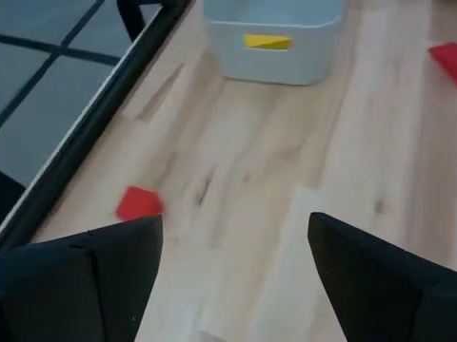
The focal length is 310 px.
Q: Which direction, right or left, would a camera pan that heads away from the small red cube located at (138, 202)?
A: Right.
Q: Which of the image's two halves, right or left, should you print if you want the small red cube located at (138, 202) in the print?
A: Left.
